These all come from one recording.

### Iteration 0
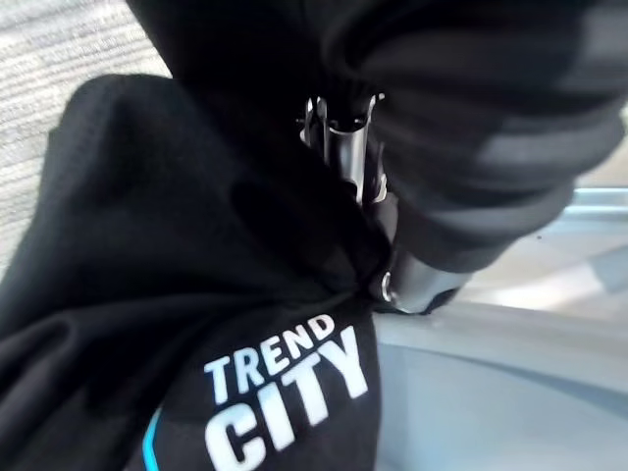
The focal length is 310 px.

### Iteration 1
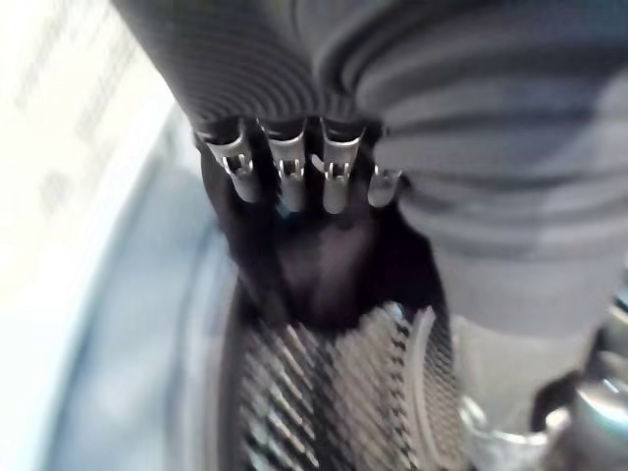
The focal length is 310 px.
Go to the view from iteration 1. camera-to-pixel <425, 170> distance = 0.055 m
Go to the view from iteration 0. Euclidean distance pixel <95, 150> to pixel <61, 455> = 0.082 m
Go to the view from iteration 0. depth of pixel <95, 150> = 0.092 m
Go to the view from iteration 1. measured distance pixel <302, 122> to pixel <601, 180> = 0.067 m
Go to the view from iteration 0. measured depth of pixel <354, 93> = 0.083 m
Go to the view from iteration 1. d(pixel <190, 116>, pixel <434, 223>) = 0.061 m
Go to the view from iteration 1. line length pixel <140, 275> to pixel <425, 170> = 0.144 m
